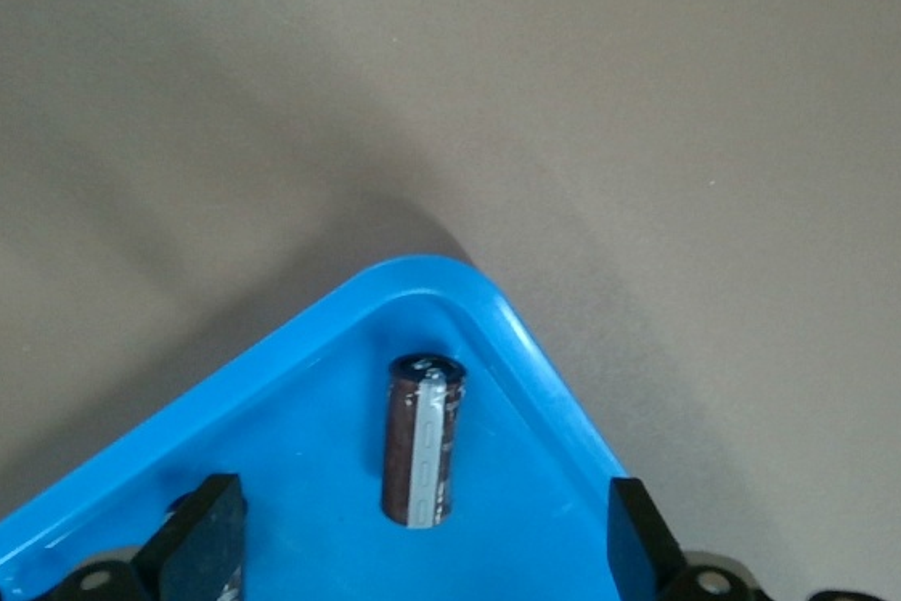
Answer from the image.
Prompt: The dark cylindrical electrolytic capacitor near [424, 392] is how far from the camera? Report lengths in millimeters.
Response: 222

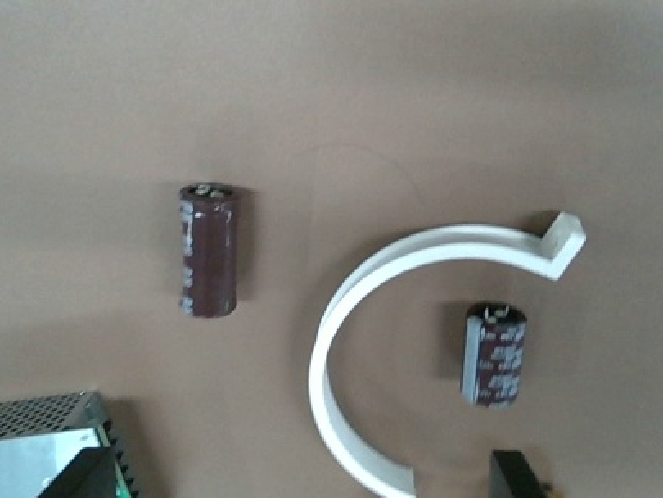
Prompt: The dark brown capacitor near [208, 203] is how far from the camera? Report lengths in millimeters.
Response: 297

